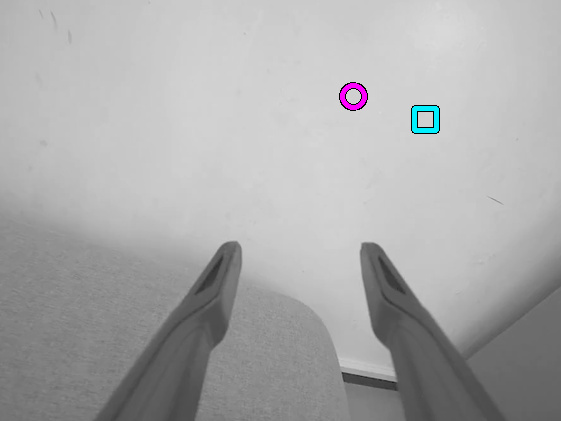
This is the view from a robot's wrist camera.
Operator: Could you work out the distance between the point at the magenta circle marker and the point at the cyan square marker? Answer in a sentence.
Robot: They're about 108 millimetres apart.
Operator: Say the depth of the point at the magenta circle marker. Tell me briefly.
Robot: Roughly 398 millimetres.
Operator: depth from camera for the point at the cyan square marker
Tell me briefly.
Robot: About 414 millimetres.
